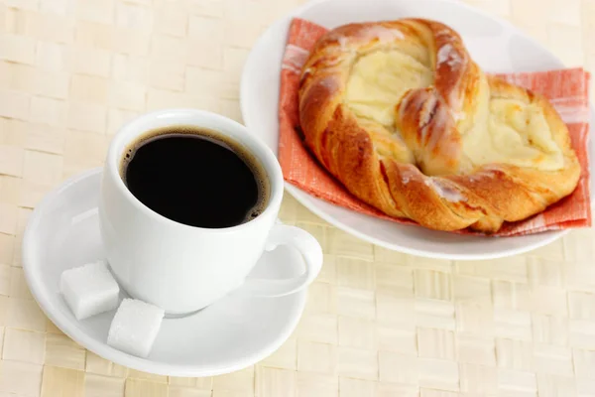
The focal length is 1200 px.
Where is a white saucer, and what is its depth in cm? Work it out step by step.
Position in the image: (176, 337)
Edges: (25, 240), (277, 347)
Apparent size = sqrt((277 - 25)^2 + (347 - 240)^2) = 274 px
True size: about 10.3 cm
Depth = focal length * true size / apparent size = 1200 * 10.3 / 274 = 45.1 cm
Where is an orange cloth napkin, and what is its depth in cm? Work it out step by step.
Position in the image: (335, 194)
Edges: (279, 116), (585, 155)
Apparent size = sqrt((585 - 279)^2 + (155 - 116)^2) = 308 px
True size: about 14.5 cm
Depth = focal length * true size / apparent size = 1200 * 14.5 / 308 = 56.5 cm
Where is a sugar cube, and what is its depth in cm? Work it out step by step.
Position in the image: (89, 289)
Edges: (59, 284), (117, 294)
Apparent size = sqrt((117 - 59)^2 + (294 - 284)^2) = 59 px
True size: about 2.1 cm
Depth = focal length * true size / apparent size = 1200 * 2.1 / 59 = 42.7 cm
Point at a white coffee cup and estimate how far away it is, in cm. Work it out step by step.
Position in the image: (186, 248)
Edges: (101, 193), (311, 280)
Apparent size = sqrt((311 - 101)^2 + (280 - 193)^2) = 227 px
True size: about 8.1 cm
Depth = focal length * true size / apparent size = 1200 * 8.1 / 227 = 42.8 cm
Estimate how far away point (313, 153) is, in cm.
55.2
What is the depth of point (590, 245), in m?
0.56
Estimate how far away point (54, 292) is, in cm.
43.5
